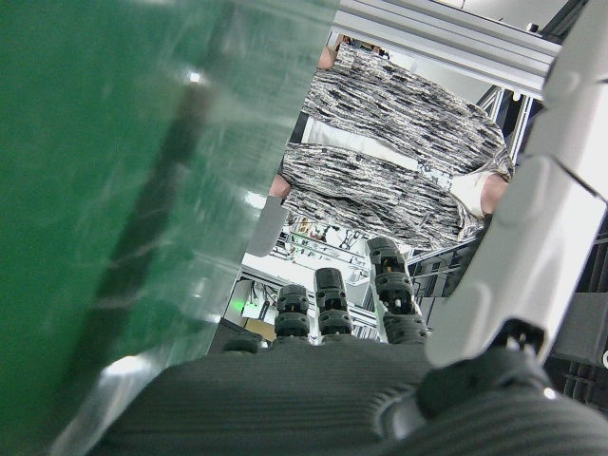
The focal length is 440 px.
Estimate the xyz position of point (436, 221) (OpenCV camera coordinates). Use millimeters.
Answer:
(410, -30, 1378)

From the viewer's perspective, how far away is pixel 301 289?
0.808 feet

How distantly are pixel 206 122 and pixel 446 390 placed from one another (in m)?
0.084

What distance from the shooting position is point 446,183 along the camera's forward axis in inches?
52.67

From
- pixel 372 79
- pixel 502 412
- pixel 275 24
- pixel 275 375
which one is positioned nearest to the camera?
pixel 502 412

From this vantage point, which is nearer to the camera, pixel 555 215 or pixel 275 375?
pixel 555 215

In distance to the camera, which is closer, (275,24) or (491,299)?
(491,299)

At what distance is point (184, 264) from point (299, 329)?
0.318ft

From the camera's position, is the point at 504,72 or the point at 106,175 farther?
the point at 504,72

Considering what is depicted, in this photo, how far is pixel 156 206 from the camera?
0.101m

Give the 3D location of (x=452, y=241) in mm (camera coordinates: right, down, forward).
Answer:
(471, 33, 1408)

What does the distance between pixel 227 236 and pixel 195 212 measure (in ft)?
0.288

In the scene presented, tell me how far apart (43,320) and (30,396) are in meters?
0.016

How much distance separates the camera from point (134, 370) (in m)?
0.131

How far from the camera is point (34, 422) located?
0.081m

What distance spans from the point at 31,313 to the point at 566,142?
0.306 ft

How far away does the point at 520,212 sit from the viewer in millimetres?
79

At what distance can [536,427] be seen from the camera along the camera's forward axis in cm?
6.8

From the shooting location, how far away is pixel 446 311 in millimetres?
85

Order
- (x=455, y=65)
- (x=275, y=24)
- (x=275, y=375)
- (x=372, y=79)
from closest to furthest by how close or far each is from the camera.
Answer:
(x=275, y=375) < (x=275, y=24) < (x=455, y=65) < (x=372, y=79)

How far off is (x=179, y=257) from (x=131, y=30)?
0.081 meters

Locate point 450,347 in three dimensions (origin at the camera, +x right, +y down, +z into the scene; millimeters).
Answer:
(27, 21, 81)

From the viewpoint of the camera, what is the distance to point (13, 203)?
5.5cm
